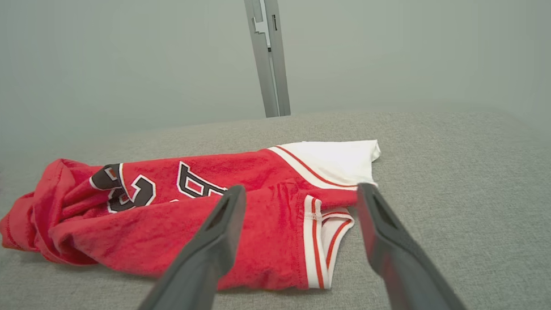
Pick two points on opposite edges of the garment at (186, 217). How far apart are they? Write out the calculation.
Actual size ≈ 33.3 cm
Endpoints: (1, 222), (349, 214)
Size in pixels = √((349 − 1)² + (222 − 214)²) = 348 px
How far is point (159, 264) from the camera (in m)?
0.222
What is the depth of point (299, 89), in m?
0.780
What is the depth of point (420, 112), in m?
0.459
